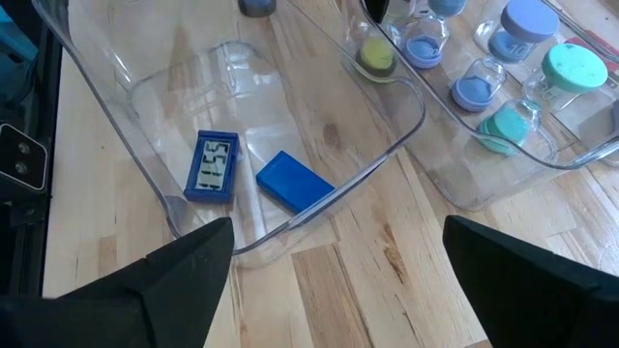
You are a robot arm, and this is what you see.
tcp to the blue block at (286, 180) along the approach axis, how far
14.5 cm
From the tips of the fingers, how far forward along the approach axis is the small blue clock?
13.8 cm
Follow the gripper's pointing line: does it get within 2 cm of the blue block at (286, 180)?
Nope
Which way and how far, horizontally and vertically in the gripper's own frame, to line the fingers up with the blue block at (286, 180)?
Left: 3.5 cm; down: 4.0 cm
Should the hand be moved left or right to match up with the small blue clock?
Left
